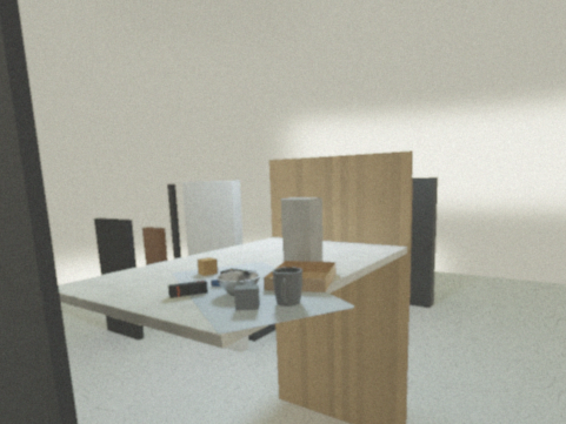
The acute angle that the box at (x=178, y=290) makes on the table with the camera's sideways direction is 23°.
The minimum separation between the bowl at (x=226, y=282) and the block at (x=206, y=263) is 19.6 cm.
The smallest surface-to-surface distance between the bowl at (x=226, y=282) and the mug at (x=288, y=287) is 6.8 cm.
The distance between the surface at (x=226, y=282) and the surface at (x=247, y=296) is 10.7 cm.
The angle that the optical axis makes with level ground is 4°.
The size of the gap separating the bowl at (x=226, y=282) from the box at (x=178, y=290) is 3.3 cm.
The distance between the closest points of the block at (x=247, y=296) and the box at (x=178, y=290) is 15.0 cm.
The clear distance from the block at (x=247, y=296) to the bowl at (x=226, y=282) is 4.5 cm.
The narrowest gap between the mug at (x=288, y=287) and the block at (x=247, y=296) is 3.4 cm.
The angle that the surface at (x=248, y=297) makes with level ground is 90°.
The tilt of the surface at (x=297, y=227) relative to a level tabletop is 90°.
